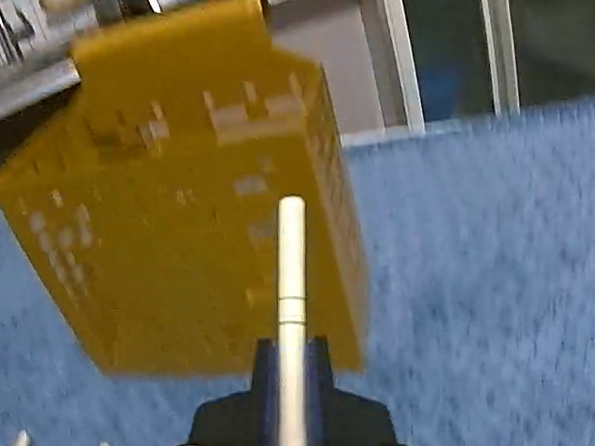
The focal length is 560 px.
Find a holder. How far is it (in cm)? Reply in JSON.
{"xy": [188, 230], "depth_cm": 22.5}
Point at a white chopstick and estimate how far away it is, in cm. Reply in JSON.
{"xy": [292, 266], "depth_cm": 13.6}
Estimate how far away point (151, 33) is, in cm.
25.9
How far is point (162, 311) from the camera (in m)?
0.254
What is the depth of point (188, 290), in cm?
24.4
